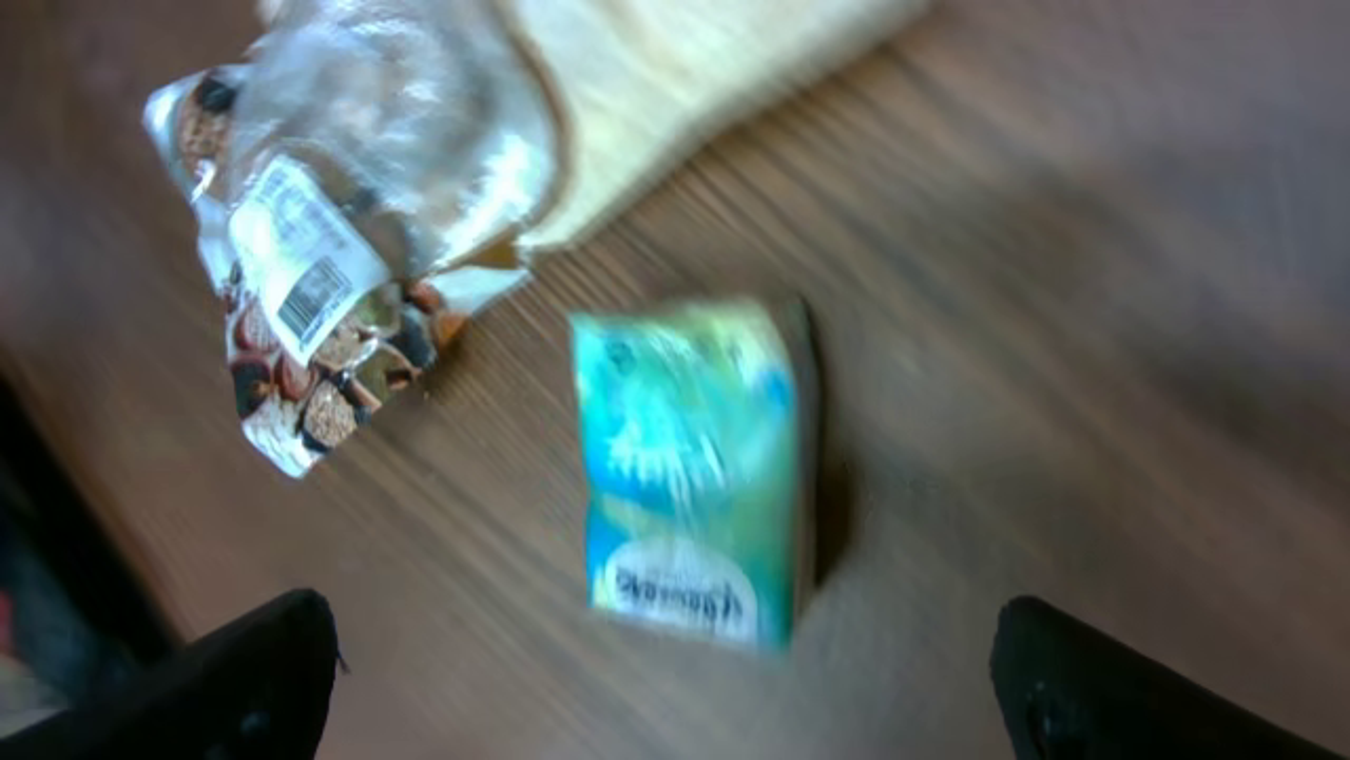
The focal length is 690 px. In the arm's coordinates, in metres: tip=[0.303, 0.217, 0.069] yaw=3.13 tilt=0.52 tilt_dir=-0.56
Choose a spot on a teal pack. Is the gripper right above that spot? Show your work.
Teal pack: pixel (690, 397)
Spot straight below the gripper: (777, 514)
Offset right in the picture ≈ -0.018 m
Offset up in the picture ≈ 0.022 m
Picture right, in the arm's axes = (cos(yaw), sin(yaw)) = (cos(3.13), sin(3.13)) = (-1.000, 0.012)
Picture up, in the arm's axes = (-sin(yaw), cos(yaw)) = (-0.012, -1.000)
Move = offset right * picture right + offset up * picture up = -0.018 * (-1.000, 0.012) + 0.022 * (-0.012, -1.000) = (0.018, -0.022) m
Target = tip + move = (0.303, 0.217) + (0.018, -0.022) = (0.321, 0.195) m
Distance to move = sqrt(0.018^2 + (-0.022)^2) = 0.028 m
Lined up (within 0.02 m)? 0.028 >= 0.02, so no
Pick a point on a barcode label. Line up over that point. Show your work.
Barcode label: pixel (311, 262)
Spot straight below the gripper: (777, 514)
Offset right in the picture ≈ -0.137 m
Offset up in the picture ≈ 0.049 m
Picture right, in the arm's axes = (cos(yaw), sin(yaw)) = (cos(3.13), sin(3.13)) = (-1.000, 0.012)
Picture up, in the arm's axes = (-sin(yaw), cos(yaw)) = (-0.012, -1.000)
Move = offset right * picture right + offset up * picture up = -0.137 * (-1.000, 0.012) + 0.049 * (-0.012, -1.000) = (0.136, -0.051) m
Target = tip + move = (0.303, 0.217) + (0.136, -0.051) = (0.439, 0.166) m
Distance to move = sqrt(0.136^2 + (-0.051)^2) = 0.145 m
Lined up to begin with (within 0.02 m)? 0.145 >= 0.02, so no
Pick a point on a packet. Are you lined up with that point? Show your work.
Packet: pixel (359, 150)
Spot straight below the gripper: (777, 514)
Offset right in the picture ≈ -0.126 m
Offset up in the picture ≈ 0.080 m
Picture right, in the arm's axes = (cos(yaw), sin(yaw)) = (cos(3.13), sin(3.13)) = (-1.000, 0.012)
Picture up, in the arm's axes = (-sin(yaw), cos(yaw)) = (-0.012, -1.000)
Move = offset right * picture right + offset up * picture up = -0.126 * (-1.000, 0.012) + 0.080 * (-0.012, -1.000) = (0.125, -0.082) m
Target = tip + move = (0.303, 0.217) + (0.125, -0.082) = (0.428, 0.135) m
Distance to move = sqrt(0.125^2 + (-0.082)^2) = 0.149 m
Lined up (within 0.02 m)? 0.149 >= 0.02, so no
